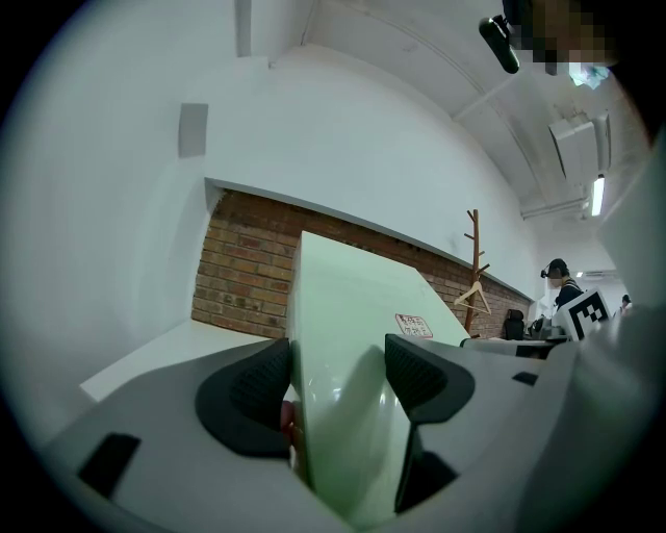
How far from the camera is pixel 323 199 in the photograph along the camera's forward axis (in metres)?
0.659

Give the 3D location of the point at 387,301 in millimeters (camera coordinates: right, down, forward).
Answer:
(46, 33, 129)

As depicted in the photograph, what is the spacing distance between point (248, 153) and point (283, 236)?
16.70 inches

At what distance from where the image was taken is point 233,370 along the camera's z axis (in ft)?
0.152

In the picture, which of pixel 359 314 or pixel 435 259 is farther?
pixel 435 259

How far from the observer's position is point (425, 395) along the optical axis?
51 mm

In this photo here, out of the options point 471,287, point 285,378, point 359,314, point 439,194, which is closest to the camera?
point 285,378

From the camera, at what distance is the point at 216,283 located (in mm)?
641

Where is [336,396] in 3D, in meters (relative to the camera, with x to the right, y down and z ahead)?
(0.001, 0.071, 0.069)

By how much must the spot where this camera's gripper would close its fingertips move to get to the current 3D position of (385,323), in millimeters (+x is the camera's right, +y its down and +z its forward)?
(32, -7, 4)

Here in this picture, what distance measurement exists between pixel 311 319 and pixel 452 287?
1.409 meters

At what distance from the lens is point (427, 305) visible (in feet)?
0.468

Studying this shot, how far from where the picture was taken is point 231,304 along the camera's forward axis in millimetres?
655

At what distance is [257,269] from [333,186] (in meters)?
0.523

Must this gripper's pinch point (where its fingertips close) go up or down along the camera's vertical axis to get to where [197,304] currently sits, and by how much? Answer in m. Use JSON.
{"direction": "down", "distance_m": 0.146}

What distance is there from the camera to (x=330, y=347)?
0.305 ft

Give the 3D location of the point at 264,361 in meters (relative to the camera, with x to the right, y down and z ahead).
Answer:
(-0.031, 0.044, 0.060)

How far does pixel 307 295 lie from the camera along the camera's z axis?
11.6cm

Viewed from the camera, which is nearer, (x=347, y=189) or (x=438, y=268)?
(x=347, y=189)

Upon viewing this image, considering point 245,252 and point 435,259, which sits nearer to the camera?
point 245,252

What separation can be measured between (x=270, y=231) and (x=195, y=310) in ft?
1.779

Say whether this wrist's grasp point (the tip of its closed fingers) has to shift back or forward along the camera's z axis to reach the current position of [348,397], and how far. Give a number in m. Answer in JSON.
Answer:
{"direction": "back", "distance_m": 0.039}

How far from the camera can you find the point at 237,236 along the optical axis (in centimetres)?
68.4

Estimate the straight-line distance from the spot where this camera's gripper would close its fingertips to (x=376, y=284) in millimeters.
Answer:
53

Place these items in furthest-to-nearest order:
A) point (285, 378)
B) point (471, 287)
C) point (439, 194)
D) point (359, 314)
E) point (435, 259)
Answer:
point (435, 259) → point (439, 194) → point (471, 287) → point (359, 314) → point (285, 378)

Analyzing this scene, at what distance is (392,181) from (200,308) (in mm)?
1184

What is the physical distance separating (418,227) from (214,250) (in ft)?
3.516
